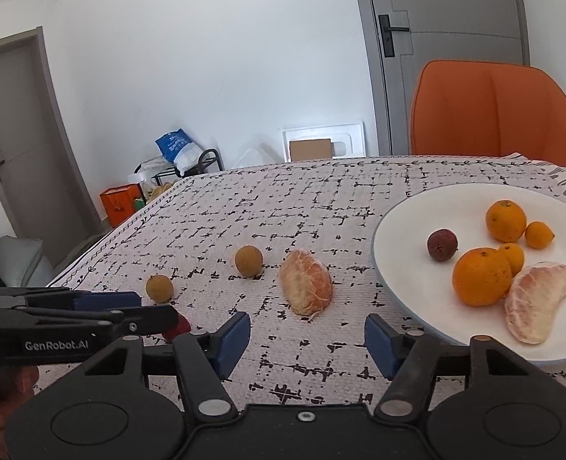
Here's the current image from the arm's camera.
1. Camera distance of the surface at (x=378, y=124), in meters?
1.54
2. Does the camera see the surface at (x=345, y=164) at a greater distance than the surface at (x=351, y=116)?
No
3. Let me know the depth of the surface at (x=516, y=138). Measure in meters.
0.57
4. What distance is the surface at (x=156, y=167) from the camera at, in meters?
1.96
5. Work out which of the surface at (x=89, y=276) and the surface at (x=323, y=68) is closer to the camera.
surface at (x=89, y=276)
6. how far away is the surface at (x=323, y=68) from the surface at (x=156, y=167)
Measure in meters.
1.24
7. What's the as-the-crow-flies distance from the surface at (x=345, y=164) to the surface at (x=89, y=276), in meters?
0.40
